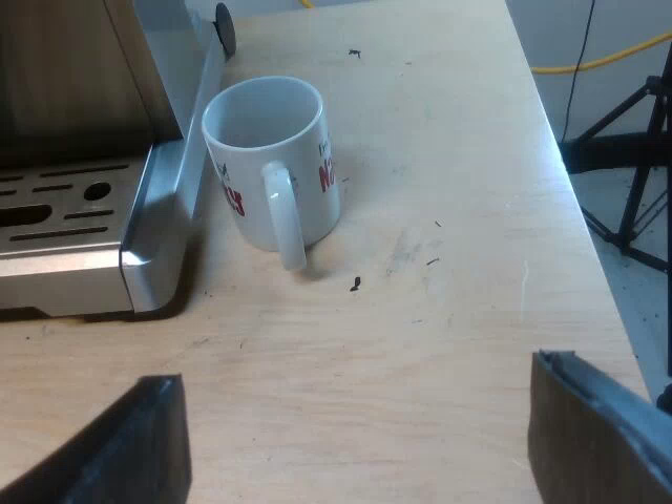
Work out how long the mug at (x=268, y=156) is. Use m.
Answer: about 0.138 m
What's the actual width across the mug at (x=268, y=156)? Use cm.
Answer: about 7.6 cm
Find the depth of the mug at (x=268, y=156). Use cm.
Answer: about 40.0 cm
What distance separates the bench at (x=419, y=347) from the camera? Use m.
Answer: about 0.399 m
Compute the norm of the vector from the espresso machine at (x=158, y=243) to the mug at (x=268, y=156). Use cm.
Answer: about 9.1 cm
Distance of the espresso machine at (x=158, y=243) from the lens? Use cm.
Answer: about 41.4 cm
